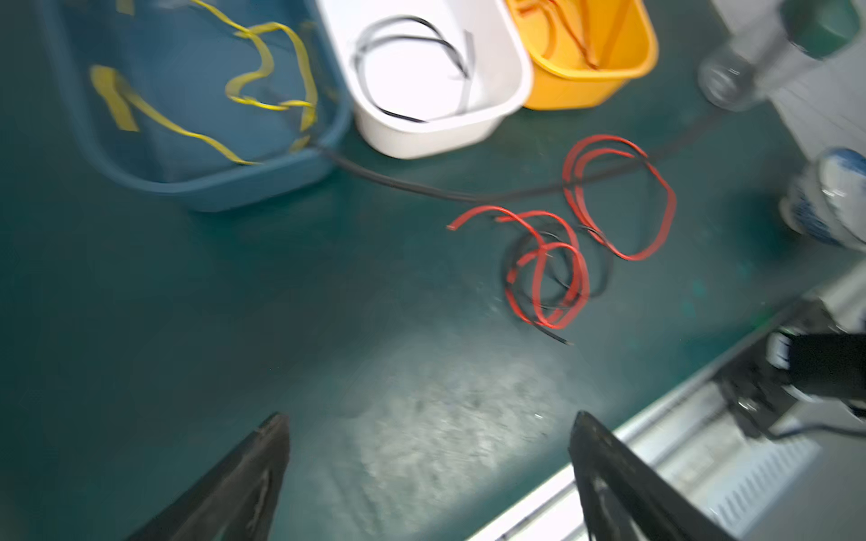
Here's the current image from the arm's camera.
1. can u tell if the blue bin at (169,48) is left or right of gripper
Left.
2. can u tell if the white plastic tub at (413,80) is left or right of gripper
Left.
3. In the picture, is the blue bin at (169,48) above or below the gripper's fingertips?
In the picture, the blue bin at (169,48) is above the gripper's fingertips.
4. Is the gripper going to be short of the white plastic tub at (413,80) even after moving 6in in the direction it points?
yes
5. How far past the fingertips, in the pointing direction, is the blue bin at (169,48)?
Around 25.9cm to go.
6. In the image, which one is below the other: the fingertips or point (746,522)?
Point (746,522) appears below the fingertips in the image.
